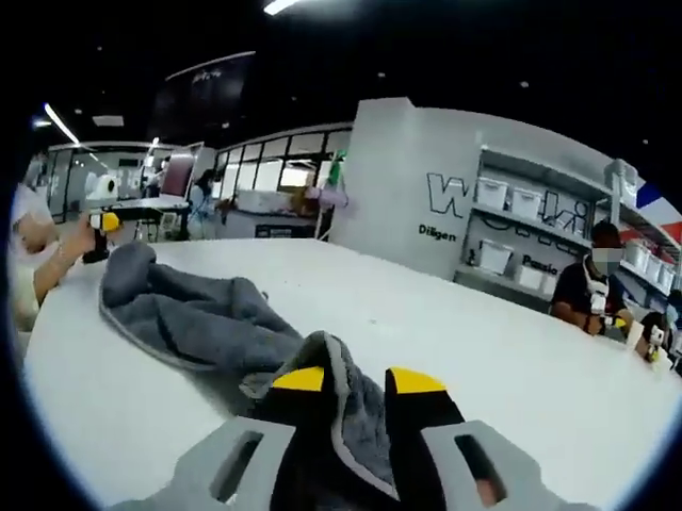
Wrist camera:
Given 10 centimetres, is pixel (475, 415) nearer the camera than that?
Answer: No.
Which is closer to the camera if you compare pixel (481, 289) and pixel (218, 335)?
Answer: pixel (218, 335)
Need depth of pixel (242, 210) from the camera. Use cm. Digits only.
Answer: 229
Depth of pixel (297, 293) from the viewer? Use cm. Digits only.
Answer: 46
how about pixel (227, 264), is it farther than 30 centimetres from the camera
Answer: Yes.
